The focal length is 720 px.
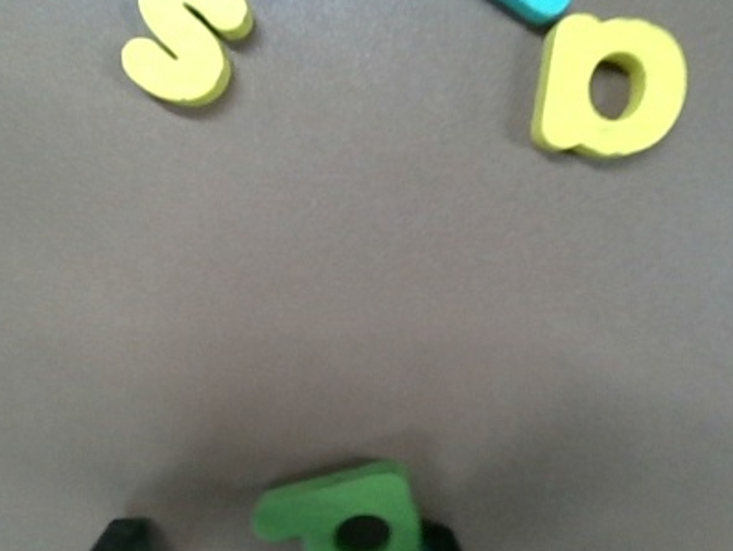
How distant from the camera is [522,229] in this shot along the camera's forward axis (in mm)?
143

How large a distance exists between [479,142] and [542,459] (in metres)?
0.07

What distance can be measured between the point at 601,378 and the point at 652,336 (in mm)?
13

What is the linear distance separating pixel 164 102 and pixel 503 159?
0.07 meters

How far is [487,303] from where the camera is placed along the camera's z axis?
0.14m

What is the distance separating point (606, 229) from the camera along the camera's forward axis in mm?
143

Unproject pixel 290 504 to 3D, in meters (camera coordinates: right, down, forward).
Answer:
(-0.015, 0.046, 0.141)

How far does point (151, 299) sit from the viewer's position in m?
0.14

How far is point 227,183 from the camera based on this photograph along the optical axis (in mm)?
142

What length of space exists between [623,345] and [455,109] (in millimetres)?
58

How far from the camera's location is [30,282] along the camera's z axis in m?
0.14

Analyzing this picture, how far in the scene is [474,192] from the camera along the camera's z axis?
0.14 m

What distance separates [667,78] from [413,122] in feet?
0.15

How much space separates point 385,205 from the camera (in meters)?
0.14

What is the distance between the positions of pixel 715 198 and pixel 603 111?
1.10 inches

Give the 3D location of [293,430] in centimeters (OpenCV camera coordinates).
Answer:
(-1.5, 3.2, 14.7)

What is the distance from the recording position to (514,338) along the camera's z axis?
0.14m

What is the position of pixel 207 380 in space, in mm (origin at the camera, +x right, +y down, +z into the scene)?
(-33, 22, 146)
